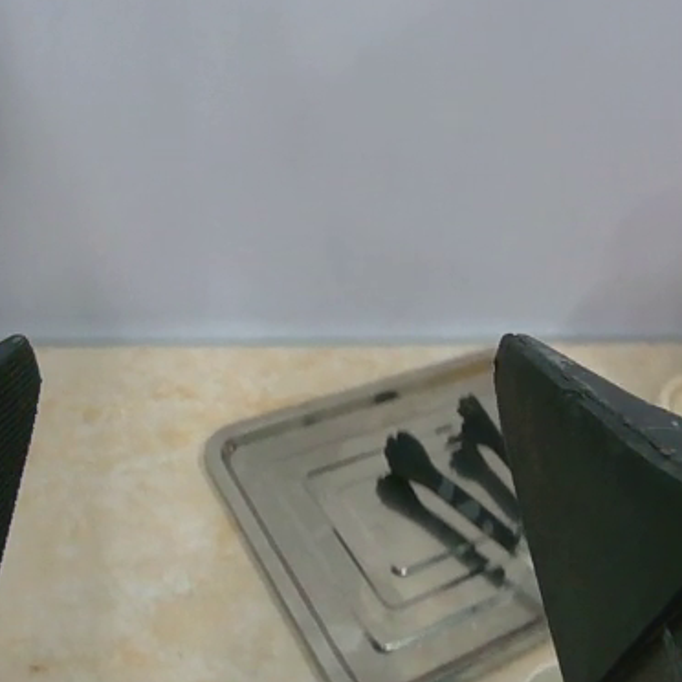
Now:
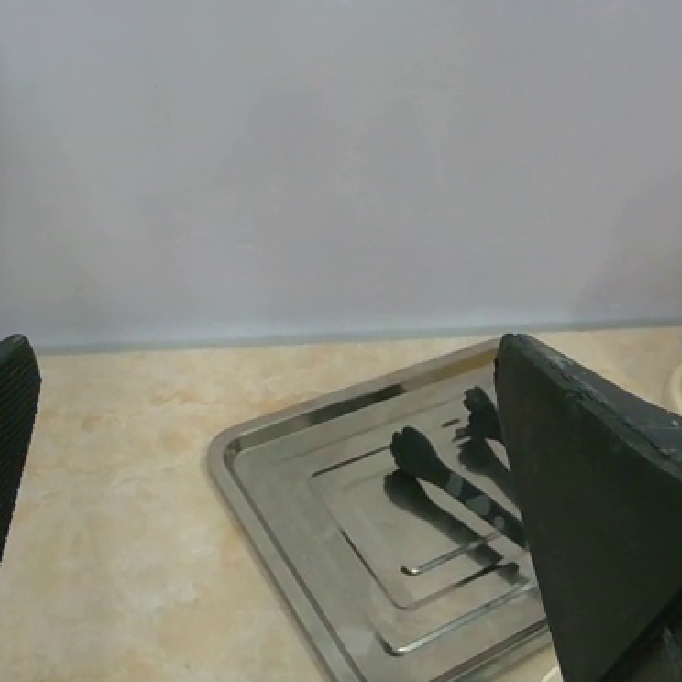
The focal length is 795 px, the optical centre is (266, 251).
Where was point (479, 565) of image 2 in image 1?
[466, 568]
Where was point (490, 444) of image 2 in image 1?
[481, 451]
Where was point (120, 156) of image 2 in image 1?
[130, 155]
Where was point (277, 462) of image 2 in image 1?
[274, 461]
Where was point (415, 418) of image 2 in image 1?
[409, 423]
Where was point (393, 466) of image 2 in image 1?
[386, 469]
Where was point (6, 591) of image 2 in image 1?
[5, 575]
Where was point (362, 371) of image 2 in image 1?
[358, 375]
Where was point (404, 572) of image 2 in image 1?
[393, 573]
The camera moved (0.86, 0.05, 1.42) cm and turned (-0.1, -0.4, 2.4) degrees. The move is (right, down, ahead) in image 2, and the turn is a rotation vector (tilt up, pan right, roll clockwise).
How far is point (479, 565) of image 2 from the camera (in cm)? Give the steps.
Same point in image 1: (466, 568)
Lens distortion: small
Corrected for the turn = (466, 568) rotated by (0.1, 0.4, -2.4) degrees = (485, 558)
Shift in y = 558 - 565 = -7 px, too small to triangulate
Depth by eye ~ 56.2 cm
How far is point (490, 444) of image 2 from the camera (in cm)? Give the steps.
Same point in image 1: (481, 451)
Lens distortion: small
Corrected for the turn = (481, 451) rotated by (0.1, 0.4, -2.4) degrees = (495, 441)
Shift in x = 495 - 490 = 5 px, too small to triangulate
Depth by eye ~ 66.0 cm
